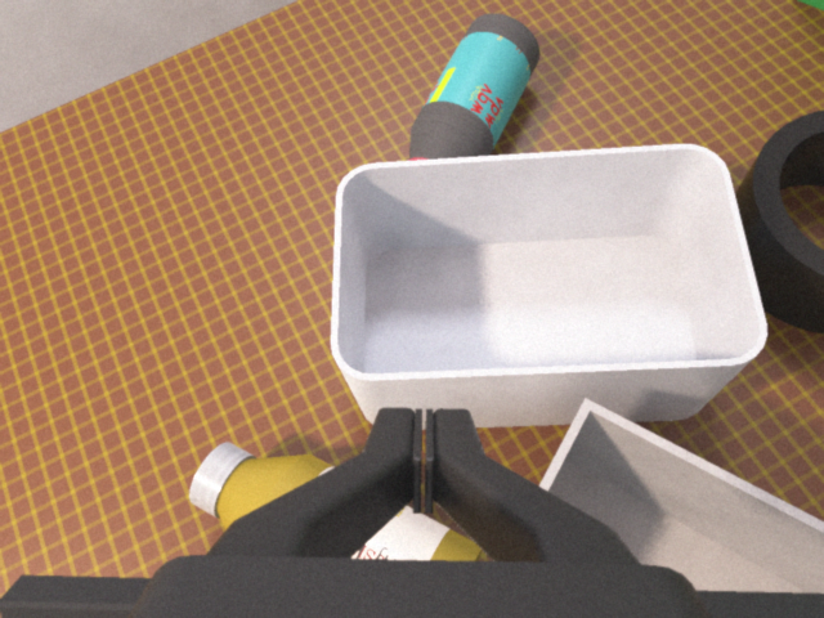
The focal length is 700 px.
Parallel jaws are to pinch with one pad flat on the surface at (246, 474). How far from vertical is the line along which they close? 37°
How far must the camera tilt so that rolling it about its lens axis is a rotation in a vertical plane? 65°
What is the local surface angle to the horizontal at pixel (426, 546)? 35°
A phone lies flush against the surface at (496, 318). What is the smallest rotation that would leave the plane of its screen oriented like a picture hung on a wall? 90°
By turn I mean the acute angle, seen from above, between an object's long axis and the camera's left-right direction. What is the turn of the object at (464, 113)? 64°
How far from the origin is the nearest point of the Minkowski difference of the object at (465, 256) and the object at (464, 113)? 1.1 centimeters
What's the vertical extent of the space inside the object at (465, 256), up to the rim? 7.3 centimeters
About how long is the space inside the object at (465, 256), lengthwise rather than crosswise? 16.3 centimeters
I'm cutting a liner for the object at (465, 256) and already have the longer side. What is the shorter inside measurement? 9.7 centimeters
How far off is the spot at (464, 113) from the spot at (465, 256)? 7.4 centimeters
